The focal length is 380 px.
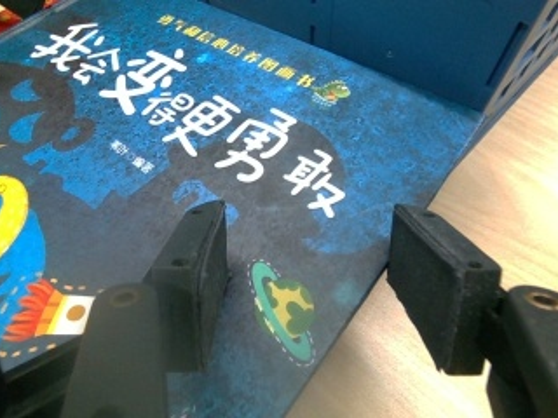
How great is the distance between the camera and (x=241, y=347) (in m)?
0.085

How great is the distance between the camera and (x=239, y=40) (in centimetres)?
17.9

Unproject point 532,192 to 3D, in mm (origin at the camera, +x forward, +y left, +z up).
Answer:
(173, -116, 8)

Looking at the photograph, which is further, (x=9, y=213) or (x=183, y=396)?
(x=9, y=213)

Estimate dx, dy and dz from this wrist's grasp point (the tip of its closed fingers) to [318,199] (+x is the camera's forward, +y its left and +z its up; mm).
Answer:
(-1, -4, 9)

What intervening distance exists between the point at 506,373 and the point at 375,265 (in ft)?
0.123

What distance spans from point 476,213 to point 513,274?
3.0 centimetres

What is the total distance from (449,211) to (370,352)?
0.240ft

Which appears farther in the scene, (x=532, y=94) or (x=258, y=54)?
(x=532, y=94)

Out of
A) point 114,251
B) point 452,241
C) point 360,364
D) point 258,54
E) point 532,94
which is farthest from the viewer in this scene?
point 532,94

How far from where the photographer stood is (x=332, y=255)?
0.098 meters

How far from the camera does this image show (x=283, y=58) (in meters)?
0.170

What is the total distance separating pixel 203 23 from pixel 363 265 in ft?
0.503

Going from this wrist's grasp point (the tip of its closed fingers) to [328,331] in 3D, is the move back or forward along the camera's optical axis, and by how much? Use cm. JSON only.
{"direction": "back", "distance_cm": 2.5}

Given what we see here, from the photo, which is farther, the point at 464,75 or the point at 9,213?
the point at 464,75

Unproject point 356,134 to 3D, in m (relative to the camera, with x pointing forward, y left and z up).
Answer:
(0.135, -0.028, 0.026)

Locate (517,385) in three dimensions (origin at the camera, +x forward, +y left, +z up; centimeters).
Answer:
(6.1, -3.8, -2.8)

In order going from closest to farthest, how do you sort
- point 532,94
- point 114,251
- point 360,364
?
point 114,251, point 360,364, point 532,94

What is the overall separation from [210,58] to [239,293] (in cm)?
12.1

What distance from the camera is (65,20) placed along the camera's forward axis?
0.193 meters

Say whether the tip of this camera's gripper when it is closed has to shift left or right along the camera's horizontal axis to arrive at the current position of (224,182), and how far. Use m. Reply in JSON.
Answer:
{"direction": "left", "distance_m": 0.025}

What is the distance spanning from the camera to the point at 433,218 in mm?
88

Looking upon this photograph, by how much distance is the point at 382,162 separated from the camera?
12.4 centimetres

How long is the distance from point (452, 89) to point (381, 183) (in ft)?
0.191

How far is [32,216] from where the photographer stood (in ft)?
0.360

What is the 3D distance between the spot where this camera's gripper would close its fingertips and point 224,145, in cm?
4.4

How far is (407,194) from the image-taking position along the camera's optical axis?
0.370ft
